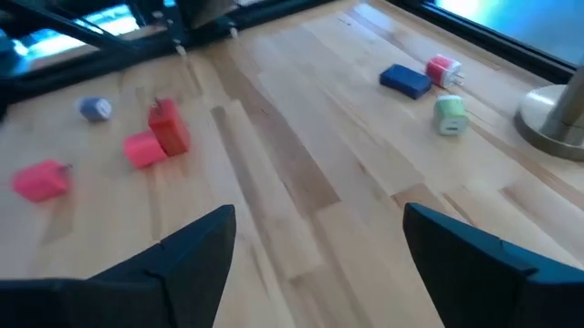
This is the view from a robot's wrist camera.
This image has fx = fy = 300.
After trading the spots of the blue block seen at (400, 78) and the red block seen at (41, 181), which way would the blue block seen at (400, 78) have moved in the picture, left or right?
Answer: Left
Pushed sideways the short way to the frame's border, which border does the red block seen at (41, 181) hit, left or right?
Answer: Left
With image rows numbered from the top starting at zero, is the row number of the blue block seen at (400, 78) larger than that of the red block seen at (41, 181)?
Answer: No
